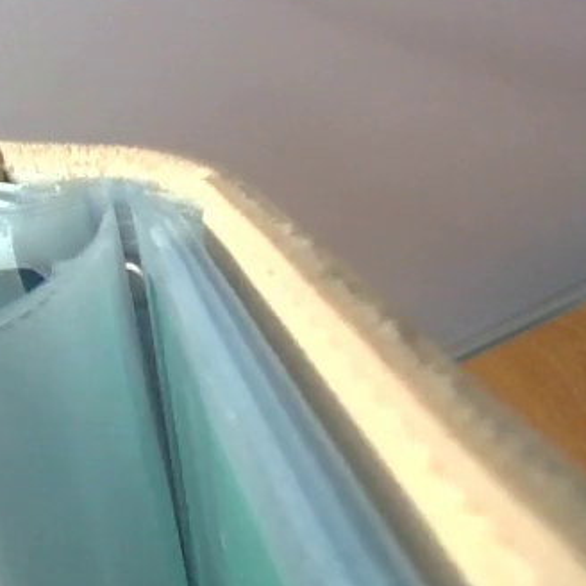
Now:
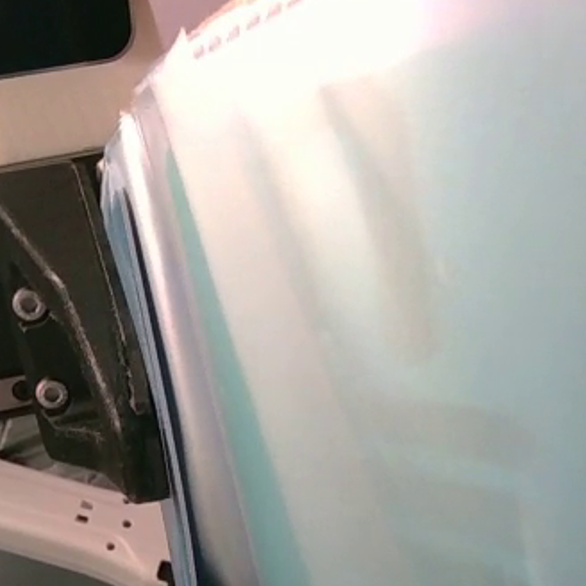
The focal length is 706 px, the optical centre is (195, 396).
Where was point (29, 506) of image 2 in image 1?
out of view
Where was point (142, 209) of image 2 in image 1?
moved
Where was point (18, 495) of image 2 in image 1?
out of view
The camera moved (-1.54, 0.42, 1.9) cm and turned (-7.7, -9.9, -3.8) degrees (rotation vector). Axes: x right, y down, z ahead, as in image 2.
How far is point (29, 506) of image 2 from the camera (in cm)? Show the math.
Same point in image 1: out of view, so can't triangulate
Depth by eye ≈ 46.4 cm
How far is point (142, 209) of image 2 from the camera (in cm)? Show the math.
Same point in image 1: it moved, so can't triangulate
Depth by eye ≈ 8.9 cm
